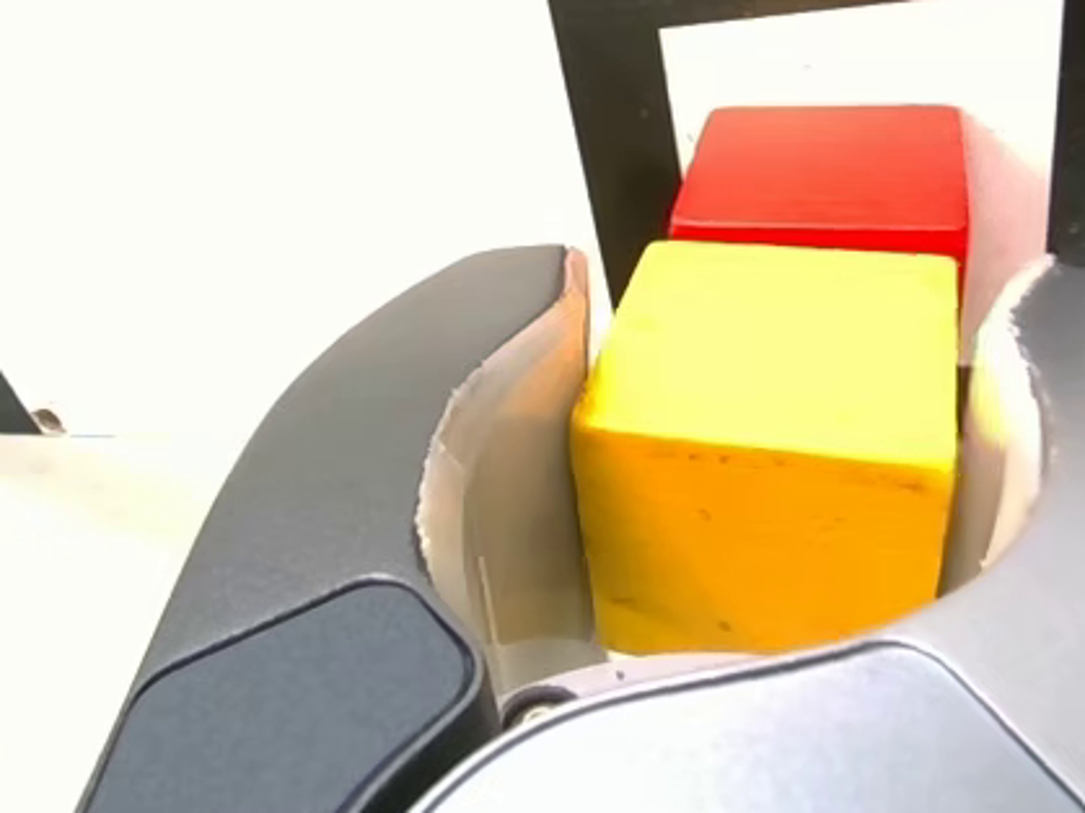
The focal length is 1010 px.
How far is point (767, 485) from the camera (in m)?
0.101
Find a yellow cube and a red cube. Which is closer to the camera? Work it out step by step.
Yellow cube: pixel (765, 441), depth ~ 9.9 cm
Red cube: pixel (824, 174), depth ~ 14.8 cm
Depths: 9.9 < 14.8
Closer to the camera: yellow cube
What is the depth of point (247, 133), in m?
0.200
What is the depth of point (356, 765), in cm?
6.2
